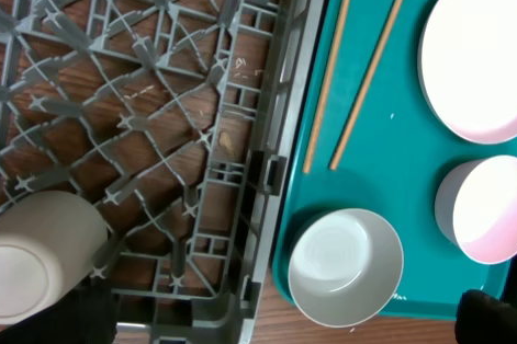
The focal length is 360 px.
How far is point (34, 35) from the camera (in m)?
0.280
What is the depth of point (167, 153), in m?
0.325
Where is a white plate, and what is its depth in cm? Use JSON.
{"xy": [490, 41], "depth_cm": 39.9}
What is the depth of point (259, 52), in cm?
33.6
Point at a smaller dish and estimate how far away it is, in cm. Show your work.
Pixel: (346, 263)
Endpoints: (346, 209), (346, 325)
Apparent size = 325 - 209 = 116 px
Physical size ≈ 11.6 cm
Distance from the camera = focal length × physical size / apparent size = 360 × 11.6 / 116 = 36.0 cm
